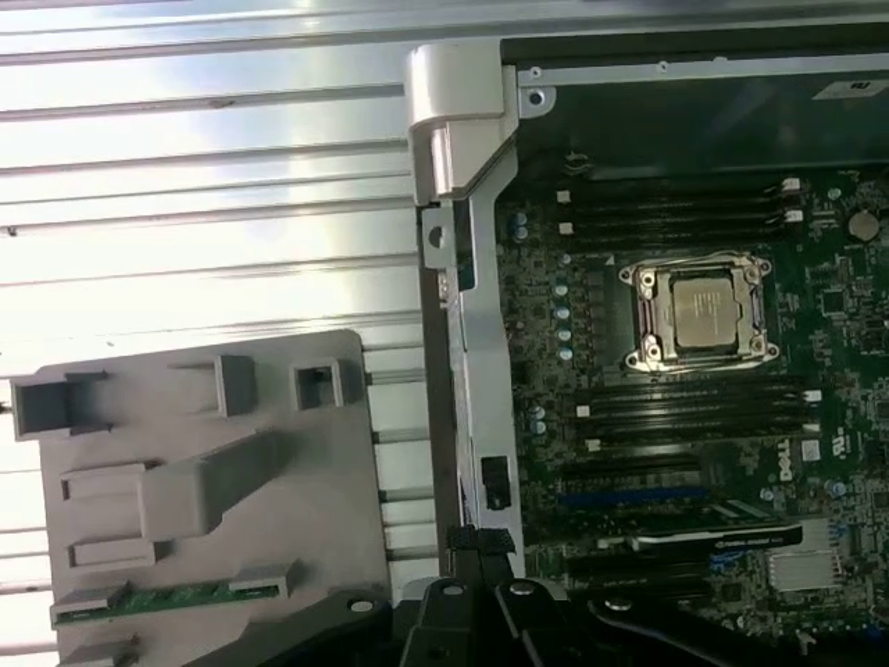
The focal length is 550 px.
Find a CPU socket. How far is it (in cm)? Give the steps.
Position in the image: (702, 309)
Edge pixels: (636, 318), (763, 308)
Apparent size = sqrt((763 - 636)^2 + (318 - 308)^2) = 127 px
Physical size: about 8.5 cm
Distance from the camera = focal length * physical size / apparent size = 550 * 8.5 / 127 = 36.8 cm
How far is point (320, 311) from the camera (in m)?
0.37
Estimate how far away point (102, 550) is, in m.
0.35
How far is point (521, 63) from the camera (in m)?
0.21
